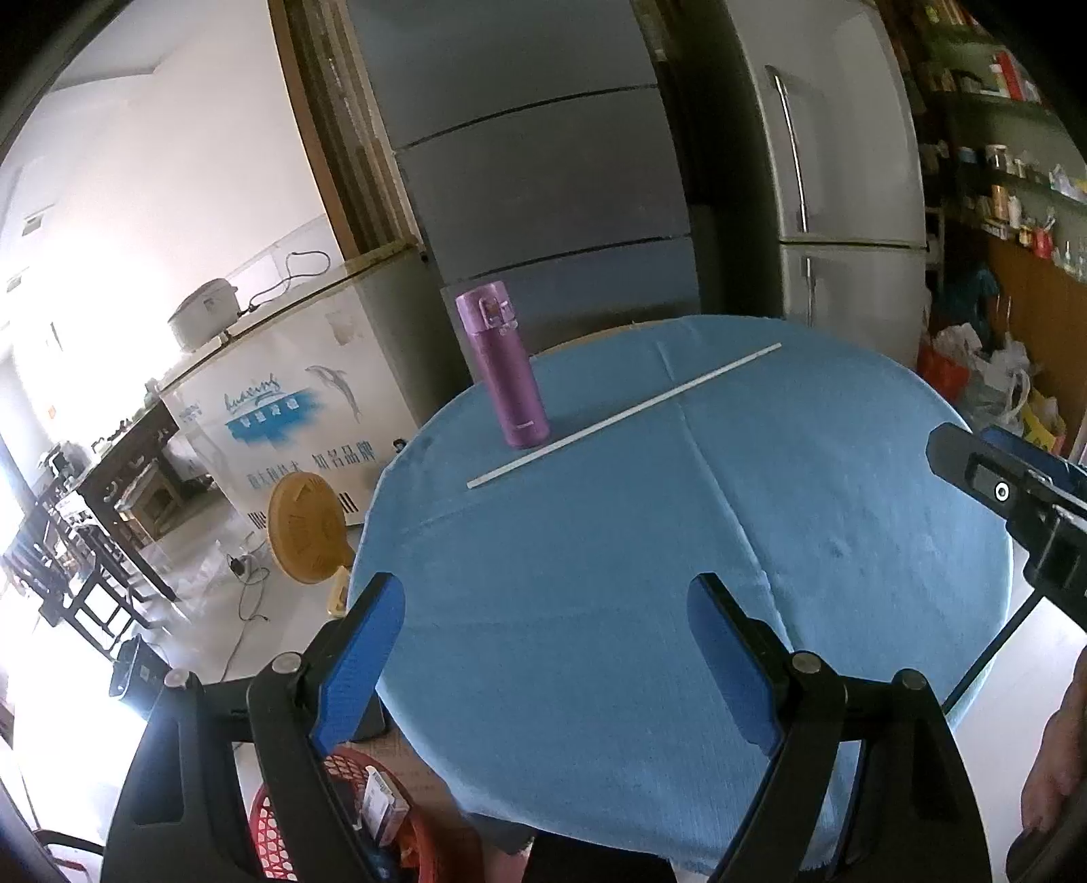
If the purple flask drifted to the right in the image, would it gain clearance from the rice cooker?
yes
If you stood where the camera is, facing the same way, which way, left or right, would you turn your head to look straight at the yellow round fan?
left
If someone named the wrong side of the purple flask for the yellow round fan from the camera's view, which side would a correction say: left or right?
left
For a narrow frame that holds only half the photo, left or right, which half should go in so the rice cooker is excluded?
right
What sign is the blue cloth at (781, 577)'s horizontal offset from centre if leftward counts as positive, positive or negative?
negative
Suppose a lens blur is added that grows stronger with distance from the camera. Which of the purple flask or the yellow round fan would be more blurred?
the yellow round fan
